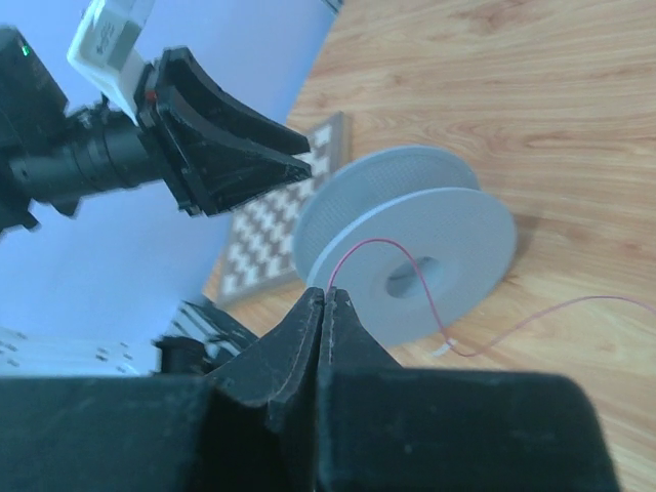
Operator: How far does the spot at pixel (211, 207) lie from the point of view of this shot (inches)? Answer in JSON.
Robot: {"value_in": 13.2}
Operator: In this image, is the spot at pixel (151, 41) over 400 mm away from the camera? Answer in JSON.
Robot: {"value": true}
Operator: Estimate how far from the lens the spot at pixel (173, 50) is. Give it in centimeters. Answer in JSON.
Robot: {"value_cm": 31.2}
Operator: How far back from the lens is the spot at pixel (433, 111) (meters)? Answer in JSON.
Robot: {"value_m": 0.611}
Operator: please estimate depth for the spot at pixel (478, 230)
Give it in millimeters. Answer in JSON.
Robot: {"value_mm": 369}
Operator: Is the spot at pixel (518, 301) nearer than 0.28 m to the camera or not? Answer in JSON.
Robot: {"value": false}
